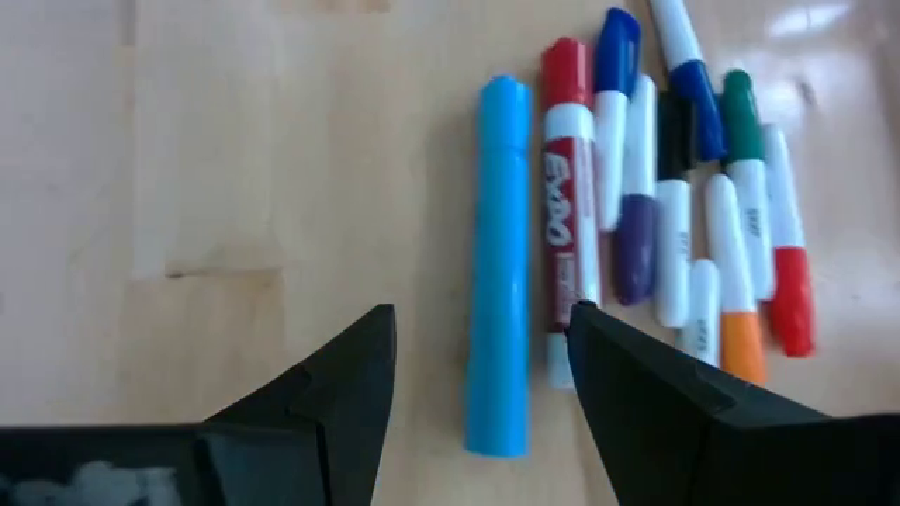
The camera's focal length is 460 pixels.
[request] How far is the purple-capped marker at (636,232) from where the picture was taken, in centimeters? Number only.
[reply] 15.2
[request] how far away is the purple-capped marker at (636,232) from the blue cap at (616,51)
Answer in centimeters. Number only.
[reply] 6.8
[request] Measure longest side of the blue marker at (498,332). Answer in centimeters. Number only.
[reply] 11.2
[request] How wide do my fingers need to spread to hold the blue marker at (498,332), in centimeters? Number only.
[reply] 1.5
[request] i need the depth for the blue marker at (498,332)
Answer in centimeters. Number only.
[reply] 12.6
